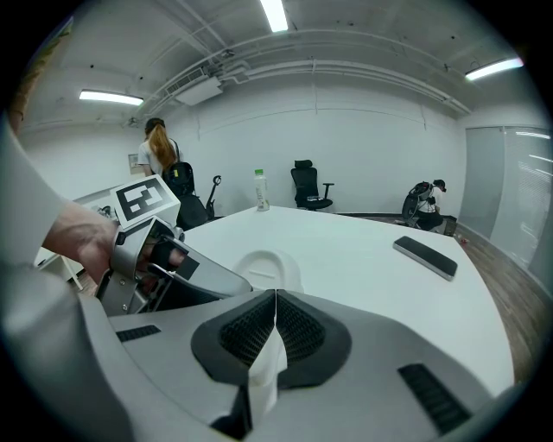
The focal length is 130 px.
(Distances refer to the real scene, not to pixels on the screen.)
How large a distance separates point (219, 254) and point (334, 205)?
8.616 feet

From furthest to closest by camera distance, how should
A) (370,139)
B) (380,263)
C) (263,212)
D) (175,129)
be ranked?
(175,129)
(370,139)
(263,212)
(380,263)

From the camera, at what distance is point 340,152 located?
211.0 centimetres

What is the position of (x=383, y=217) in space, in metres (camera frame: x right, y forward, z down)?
(2.324, 2.402, -0.145)

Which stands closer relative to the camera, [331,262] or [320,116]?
[331,262]

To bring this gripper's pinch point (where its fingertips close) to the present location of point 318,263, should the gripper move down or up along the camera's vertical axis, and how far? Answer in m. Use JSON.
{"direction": "down", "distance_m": 0.033}

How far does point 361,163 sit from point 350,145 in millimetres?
406

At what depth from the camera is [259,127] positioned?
2.16 metres

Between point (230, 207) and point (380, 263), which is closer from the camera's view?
point (380, 263)

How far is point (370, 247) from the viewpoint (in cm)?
28.9

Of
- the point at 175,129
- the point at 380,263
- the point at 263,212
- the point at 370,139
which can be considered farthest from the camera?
the point at 175,129

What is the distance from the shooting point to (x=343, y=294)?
183 mm

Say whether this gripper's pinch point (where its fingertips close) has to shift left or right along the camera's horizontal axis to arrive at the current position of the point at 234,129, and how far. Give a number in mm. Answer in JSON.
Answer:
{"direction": "left", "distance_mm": 861}

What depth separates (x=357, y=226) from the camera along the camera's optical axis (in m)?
0.40

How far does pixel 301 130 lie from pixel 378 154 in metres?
1.55

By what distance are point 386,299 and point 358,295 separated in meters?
0.05

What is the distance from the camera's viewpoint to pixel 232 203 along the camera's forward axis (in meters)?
2.88

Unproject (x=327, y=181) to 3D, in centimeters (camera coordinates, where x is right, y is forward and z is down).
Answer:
(98.2, 237.5, -81.7)

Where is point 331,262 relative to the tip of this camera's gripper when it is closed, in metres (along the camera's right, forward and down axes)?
(0.123, 0.155, 0.031)

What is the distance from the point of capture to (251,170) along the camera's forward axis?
2.52 meters

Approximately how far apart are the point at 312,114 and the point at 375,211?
2.32 metres

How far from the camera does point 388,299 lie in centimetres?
15.2

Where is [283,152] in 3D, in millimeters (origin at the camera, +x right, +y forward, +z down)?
(122, 2288, -1355)

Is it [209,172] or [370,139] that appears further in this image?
[209,172]

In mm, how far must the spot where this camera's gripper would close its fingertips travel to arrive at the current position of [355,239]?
321

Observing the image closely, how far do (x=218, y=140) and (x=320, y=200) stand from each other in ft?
8.05

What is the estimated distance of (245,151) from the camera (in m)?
2.38
